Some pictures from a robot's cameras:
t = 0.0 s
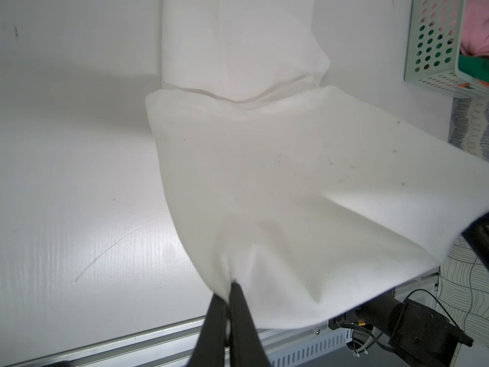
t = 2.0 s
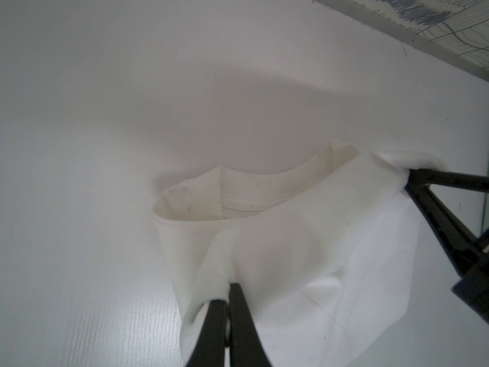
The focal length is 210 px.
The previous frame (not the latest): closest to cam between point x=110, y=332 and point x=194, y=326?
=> It's point x=110, y=332.
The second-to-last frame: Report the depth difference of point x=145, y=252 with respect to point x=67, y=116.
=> Around 2.0 inches deeper.
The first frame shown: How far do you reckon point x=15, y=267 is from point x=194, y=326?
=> It's about 8.7 inches.
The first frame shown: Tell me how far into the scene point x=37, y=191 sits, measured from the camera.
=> Roughly 7.7 inches from the viewpoint.
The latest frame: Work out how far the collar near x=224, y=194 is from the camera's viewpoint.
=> Somewhere near 7.8 inches.
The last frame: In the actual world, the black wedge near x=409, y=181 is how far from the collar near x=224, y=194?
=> 6.6 inches or so.
